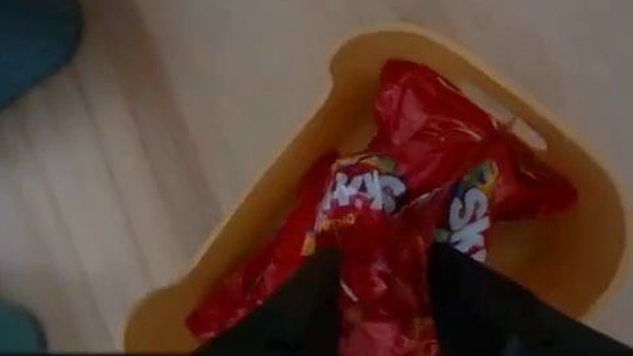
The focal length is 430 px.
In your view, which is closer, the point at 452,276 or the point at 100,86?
the point at 452,276

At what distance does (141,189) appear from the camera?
21.8cm

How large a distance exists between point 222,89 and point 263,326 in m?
0.16

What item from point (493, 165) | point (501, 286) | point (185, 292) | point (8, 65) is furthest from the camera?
point (8, 65)

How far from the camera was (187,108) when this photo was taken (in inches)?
8.29

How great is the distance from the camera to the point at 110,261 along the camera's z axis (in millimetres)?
223

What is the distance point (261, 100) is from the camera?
199mm

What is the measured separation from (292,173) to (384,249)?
55 mm

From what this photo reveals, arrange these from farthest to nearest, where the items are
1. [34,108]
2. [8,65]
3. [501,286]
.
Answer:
[34,108] > [8,65] > [501,286]

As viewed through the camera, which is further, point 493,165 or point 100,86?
point 100,86

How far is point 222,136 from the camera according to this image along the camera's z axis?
20.5cm

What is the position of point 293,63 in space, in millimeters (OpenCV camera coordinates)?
(-10, -51, 195)

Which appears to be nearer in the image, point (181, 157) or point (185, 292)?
point (185, 292)

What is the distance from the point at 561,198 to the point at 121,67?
20.8 cm

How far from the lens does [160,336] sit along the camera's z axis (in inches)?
6.50

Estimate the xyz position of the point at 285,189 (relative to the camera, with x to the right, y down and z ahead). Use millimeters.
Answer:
(-12, 5, 173)

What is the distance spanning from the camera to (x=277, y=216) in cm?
18.1

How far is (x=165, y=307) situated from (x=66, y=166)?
0.377 feet

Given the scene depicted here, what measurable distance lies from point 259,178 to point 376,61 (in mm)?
59

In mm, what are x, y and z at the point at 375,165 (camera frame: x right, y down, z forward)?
(19, -4, 135)

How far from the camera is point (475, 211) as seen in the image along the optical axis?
0.13 m

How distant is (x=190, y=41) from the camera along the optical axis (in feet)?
0.69

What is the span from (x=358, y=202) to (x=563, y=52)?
10.4cm
